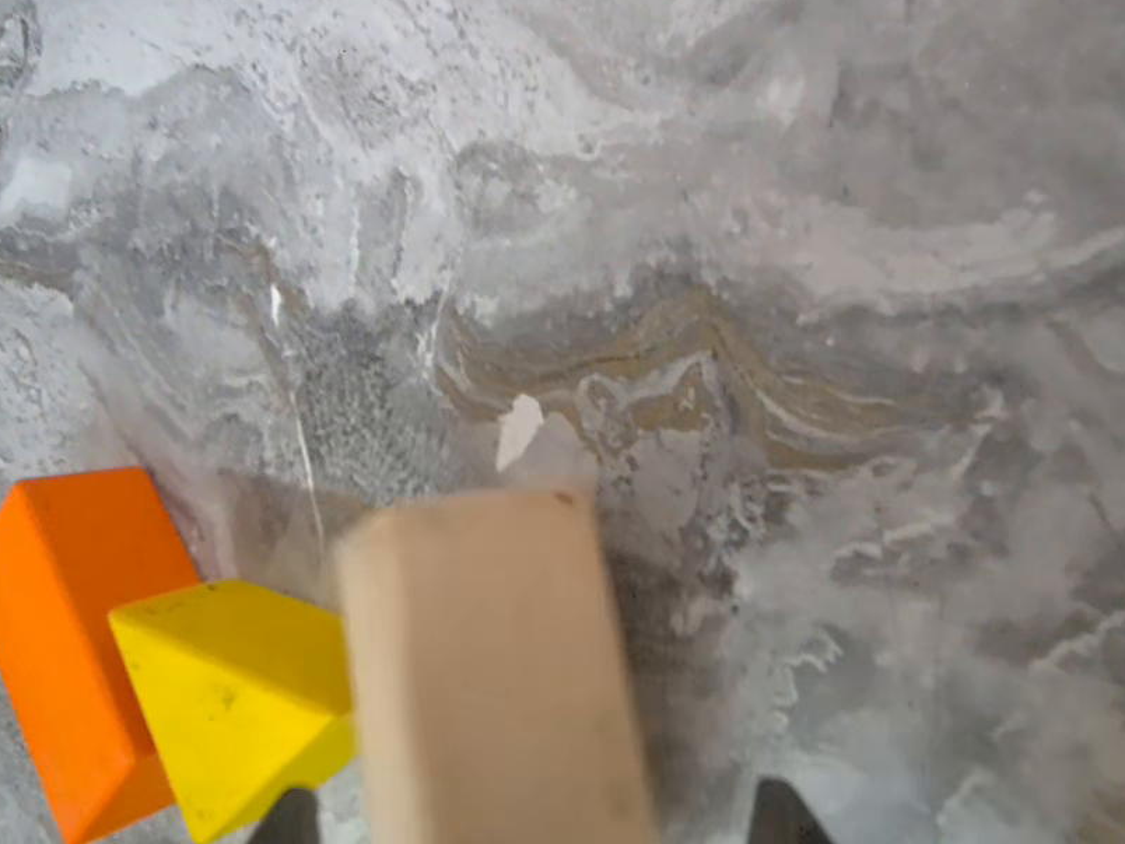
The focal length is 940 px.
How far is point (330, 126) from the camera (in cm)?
18.0
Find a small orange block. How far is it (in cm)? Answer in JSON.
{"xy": [77, 547], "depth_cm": 18.2}
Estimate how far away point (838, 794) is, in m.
0.122
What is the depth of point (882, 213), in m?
0.121
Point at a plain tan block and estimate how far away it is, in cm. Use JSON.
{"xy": [515, 833], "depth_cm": 10.8}
